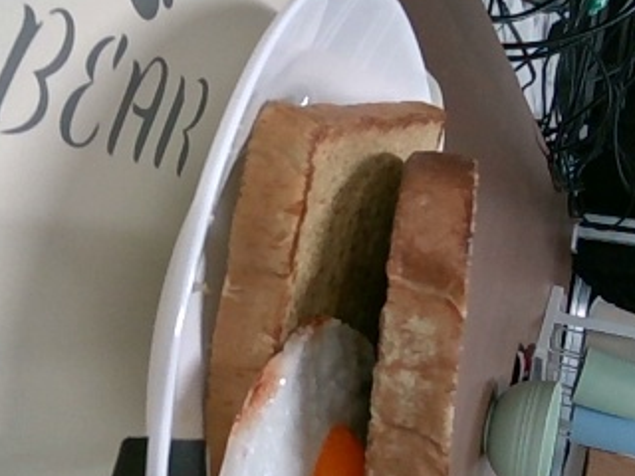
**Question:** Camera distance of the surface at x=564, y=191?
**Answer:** I'd estimate 1120 millimeters.

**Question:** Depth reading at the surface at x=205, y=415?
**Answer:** 183 millimeters.

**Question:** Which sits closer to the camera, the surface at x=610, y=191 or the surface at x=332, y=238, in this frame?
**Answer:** The surface at x=332, y=238 is closest.

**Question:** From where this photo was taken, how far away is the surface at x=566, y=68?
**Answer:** The surface at x=566, y=68 sits about 880 millimeters away.

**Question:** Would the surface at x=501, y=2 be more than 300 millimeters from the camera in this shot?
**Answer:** Yes

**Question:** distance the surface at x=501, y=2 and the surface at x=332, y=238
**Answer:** Roughly 460 millimeters.

